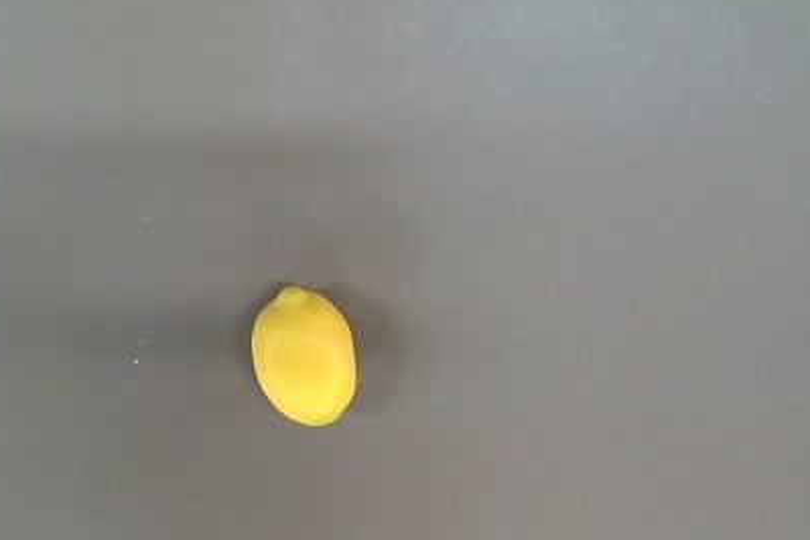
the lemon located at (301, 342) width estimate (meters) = 0.06
